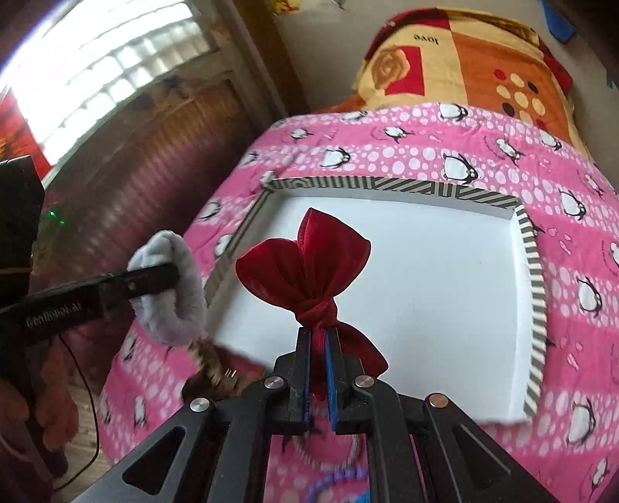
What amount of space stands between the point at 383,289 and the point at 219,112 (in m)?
0.591

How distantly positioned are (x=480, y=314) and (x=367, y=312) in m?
0.110

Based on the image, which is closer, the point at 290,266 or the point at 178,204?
the point at 290,266

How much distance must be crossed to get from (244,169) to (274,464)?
45.5 centimetres

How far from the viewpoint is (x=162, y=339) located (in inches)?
5.28

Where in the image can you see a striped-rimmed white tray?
(535,271)

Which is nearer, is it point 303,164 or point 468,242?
point 468,242

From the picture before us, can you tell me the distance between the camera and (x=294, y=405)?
0.224 feet

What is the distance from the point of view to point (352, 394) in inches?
2.89

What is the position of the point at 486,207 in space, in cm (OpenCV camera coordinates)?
(20.3, -7.7, 21.4)

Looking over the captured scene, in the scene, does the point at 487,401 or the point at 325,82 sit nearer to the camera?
the point at 487,401

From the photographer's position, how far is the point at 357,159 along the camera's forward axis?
1.091 ft

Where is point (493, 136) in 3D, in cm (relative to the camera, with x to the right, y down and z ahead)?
(28.9, -22.0, 24.9)

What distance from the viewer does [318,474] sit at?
0.486 ft

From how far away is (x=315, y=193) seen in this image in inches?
12.27

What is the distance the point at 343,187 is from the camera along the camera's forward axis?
0.286 metres

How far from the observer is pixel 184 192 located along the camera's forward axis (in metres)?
0.491

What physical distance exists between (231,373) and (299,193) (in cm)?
24.5
